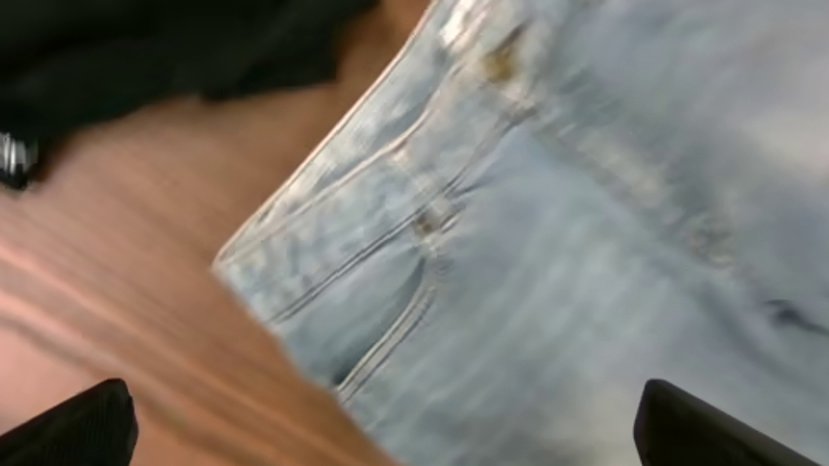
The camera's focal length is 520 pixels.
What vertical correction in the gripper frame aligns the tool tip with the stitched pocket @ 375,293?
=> down by 9 cm
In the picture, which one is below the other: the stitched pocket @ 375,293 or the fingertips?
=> the fingertips
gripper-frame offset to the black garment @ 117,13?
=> left by 10 cm; up by 6 cm; forward by 13 cm
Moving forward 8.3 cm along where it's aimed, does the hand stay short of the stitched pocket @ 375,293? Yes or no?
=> yes
